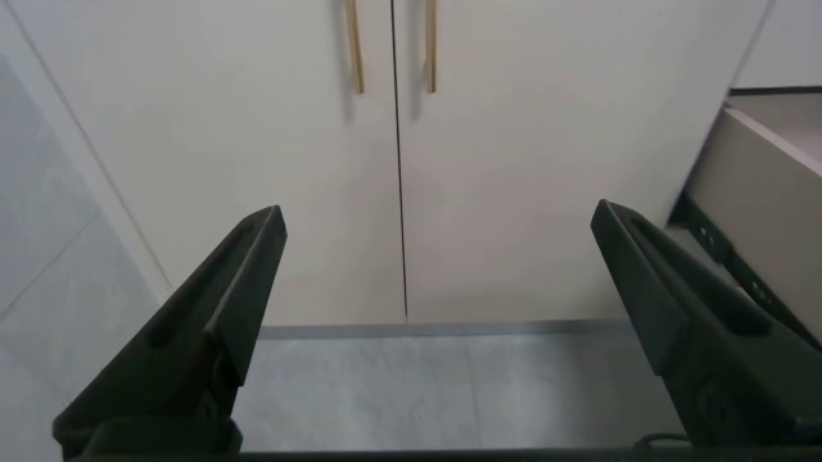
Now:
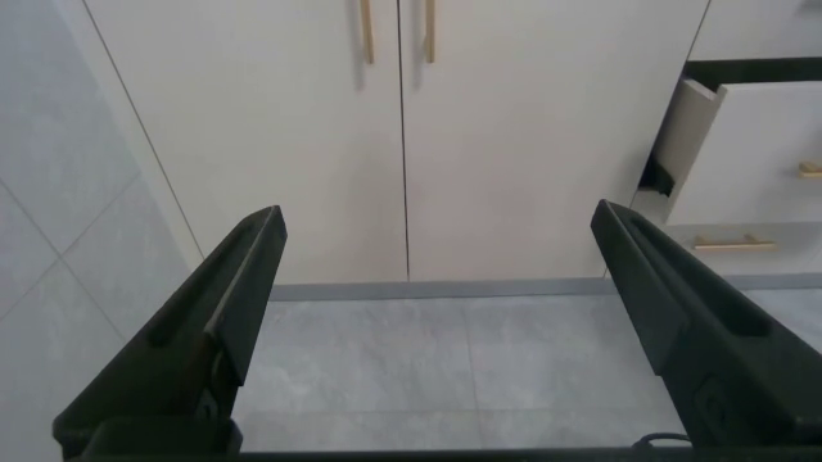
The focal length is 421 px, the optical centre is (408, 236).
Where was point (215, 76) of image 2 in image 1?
[179, 106]
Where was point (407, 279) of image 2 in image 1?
[405, 320]
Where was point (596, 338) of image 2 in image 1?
[614, 384]
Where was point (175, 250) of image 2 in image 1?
[145, 293]
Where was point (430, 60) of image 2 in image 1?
[432, 90]
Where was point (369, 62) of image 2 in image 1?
[359, 91]
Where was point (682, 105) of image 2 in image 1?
[725, 139]
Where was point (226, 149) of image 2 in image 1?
[197, 186]
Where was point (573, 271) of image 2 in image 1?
[589, 312]
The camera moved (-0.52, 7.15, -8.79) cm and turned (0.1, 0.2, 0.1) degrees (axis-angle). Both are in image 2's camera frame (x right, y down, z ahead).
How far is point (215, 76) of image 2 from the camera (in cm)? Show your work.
In image 1: (179, 106)
Lens distortion: small
With the camera's turn undone = (179, 106) rotated by (-0.1, -0.2, -0.1) degrees = (177, 107)
Disparity in x = 177 - 215 = -38 px
Pixels from centre = 177 - 408 = -231 px
Depth = (focal length × move right - pixels from centre × move ahead) / disparity = (421 × (-0.52) - (-231) × (-8.79)) / (-38) = (-218.92 - 2030.49) / (-38) = -2249.41 / (-38) = 59.2 cm
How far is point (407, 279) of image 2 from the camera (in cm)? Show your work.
In image 1: (405, 320)
Lens distortion: small
With the camera's turn undone = (405, 320) rotated by (-0.1, -0.2, -0.1) degrees = (404, 321)
Disparity in y = 321 - 279 = 42 px
Pixels from centre = 321 - 236 = 85 px
Depth = (focal length × move down - pixels from centre × move ahead) / disparity = (421 × 7.15 - 85 × (-8.79)) / 42 = (3010.15 - (-747.15)) / 42 = 3757.3 / 42 = 89.5 cm
